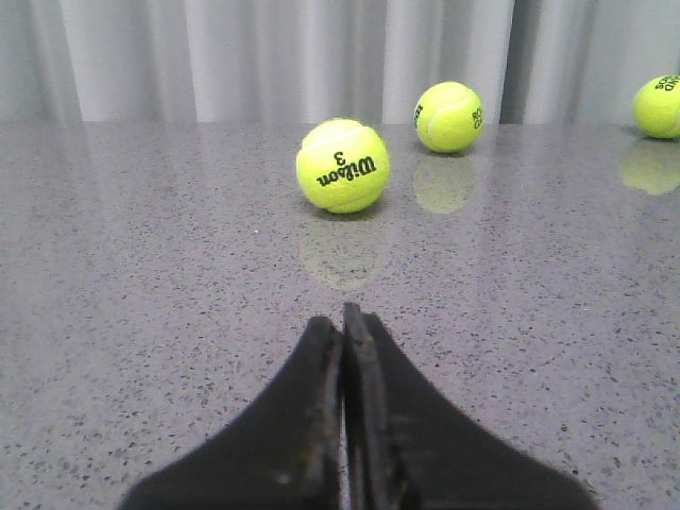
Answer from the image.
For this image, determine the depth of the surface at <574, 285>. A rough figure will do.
29 centimeters.
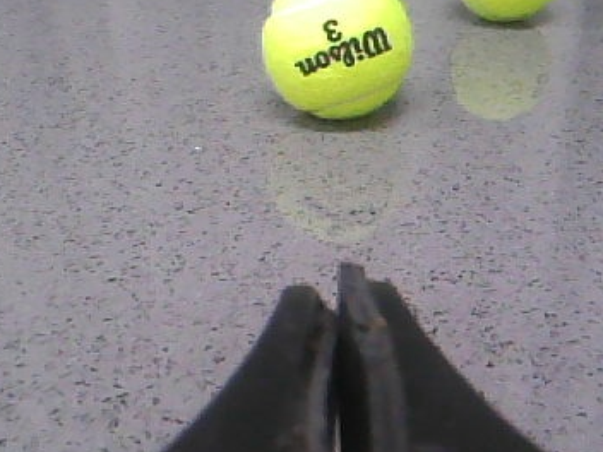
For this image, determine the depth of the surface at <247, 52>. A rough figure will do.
47 centimeters.
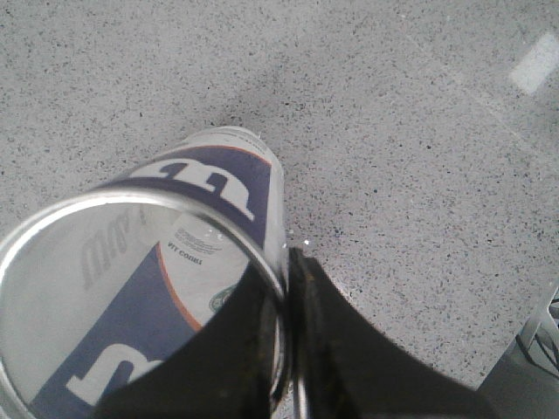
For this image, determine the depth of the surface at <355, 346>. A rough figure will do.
7 centimeters.
